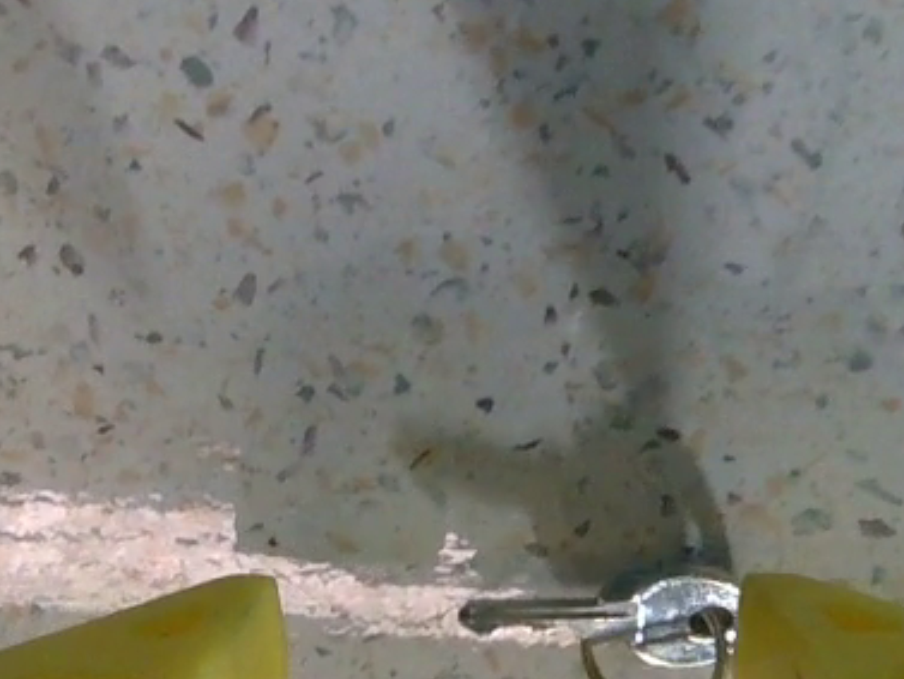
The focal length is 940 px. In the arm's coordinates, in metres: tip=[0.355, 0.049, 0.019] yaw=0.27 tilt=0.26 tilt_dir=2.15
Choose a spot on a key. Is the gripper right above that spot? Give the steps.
Key: at (615, 610)
Going straight down, the gripper lands at: (513, 571)
Gap right in the image: about 0.011 m
Gap up in the image: about -0.004 m
Image right, in the arm's axes = (cos(yaw), sin(yaw)) = (cos(0.27), sin(0.27)) = (0.964, 0.267)
Image up, in the arm's axes = (-sin(yaw), cos(yaw)) = (-0.267, 0.964)
Move = gap right * image right + gap up * image up = 0.011 * (0.964, 0.267) + (-0.004) * (-0.267, 0.964) = (0.012, -0.001) m
New position = tip + move = (0.355, 0.049) + (0.012, -0.001) = (0.367, 0.048) m
Distance to move = sqrt(0.012^2 + (-0.001)^2) = 0.012 m
Lined up (within 0.02 m)? 0.012 < 0.02, so yes
